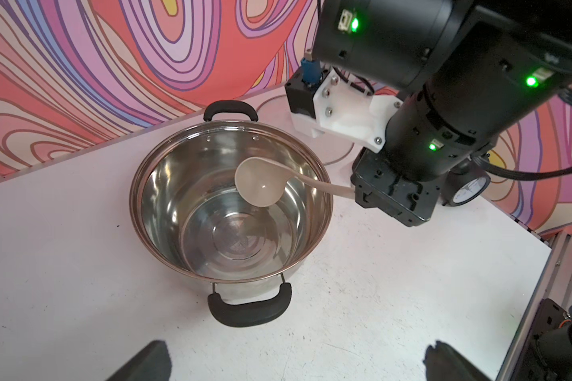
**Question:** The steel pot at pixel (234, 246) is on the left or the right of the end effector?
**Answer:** left

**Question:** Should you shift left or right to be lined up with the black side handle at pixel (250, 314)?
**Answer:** left

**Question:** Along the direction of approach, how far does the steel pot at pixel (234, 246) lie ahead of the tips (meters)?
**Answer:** 0.299

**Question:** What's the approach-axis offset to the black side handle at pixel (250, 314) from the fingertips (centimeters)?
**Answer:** 12.6

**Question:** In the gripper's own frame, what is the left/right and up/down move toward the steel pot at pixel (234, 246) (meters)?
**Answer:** left 0.104 / down 0.163

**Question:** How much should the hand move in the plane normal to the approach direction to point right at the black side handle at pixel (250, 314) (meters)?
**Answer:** left 0.047 / down 0.118

